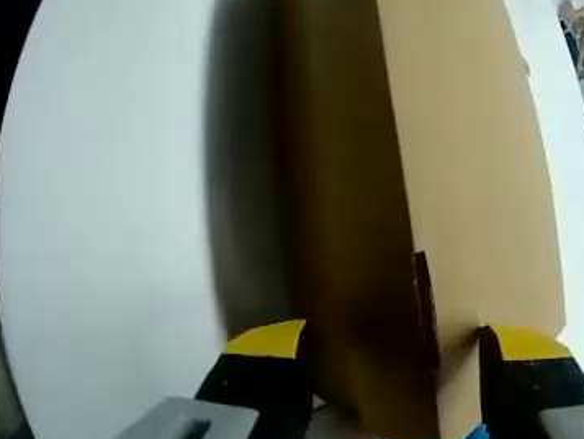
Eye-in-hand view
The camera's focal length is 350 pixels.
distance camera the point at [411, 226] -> Roughly 105 millimeters
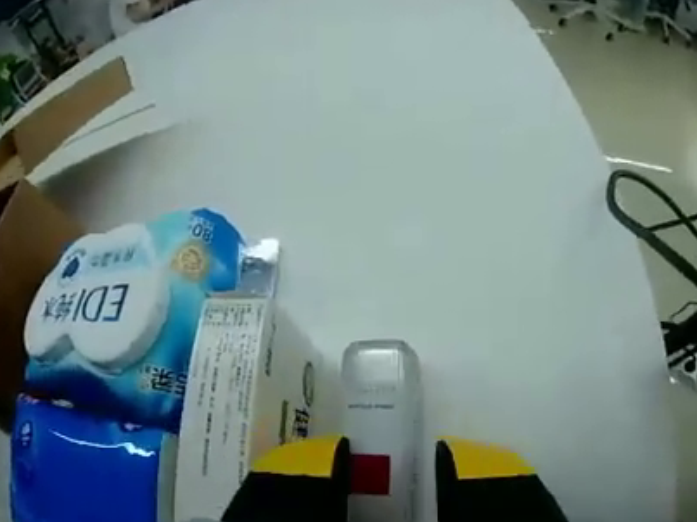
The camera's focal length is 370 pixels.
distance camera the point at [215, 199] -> Roughly 258 millimeters
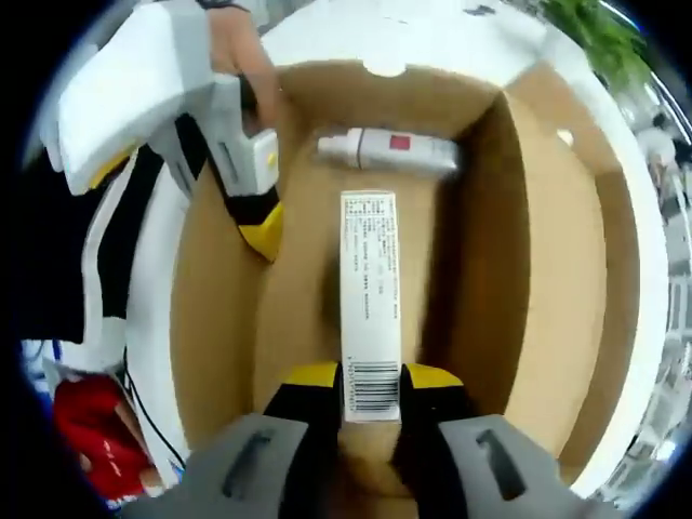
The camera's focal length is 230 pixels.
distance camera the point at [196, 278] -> Roughly 99 millimeters
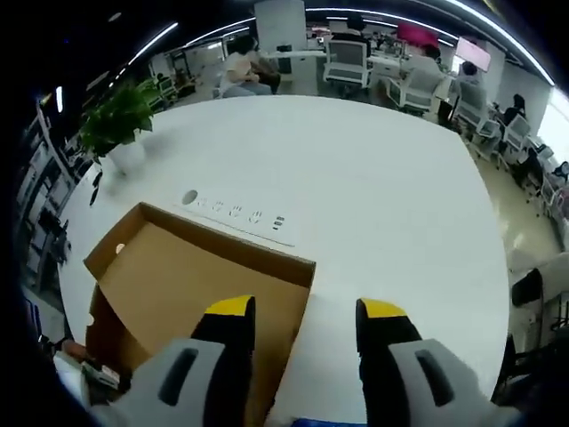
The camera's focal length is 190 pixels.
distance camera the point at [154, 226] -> Roughly 257 millimeters
